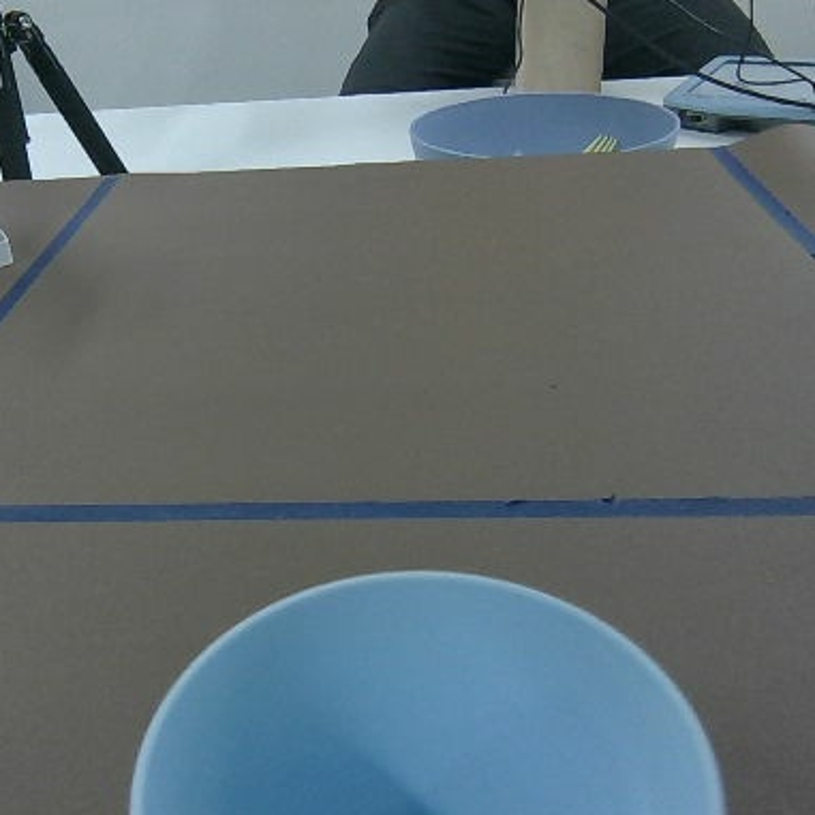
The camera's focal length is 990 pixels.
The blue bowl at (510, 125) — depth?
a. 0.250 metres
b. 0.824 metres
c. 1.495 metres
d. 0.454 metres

b.

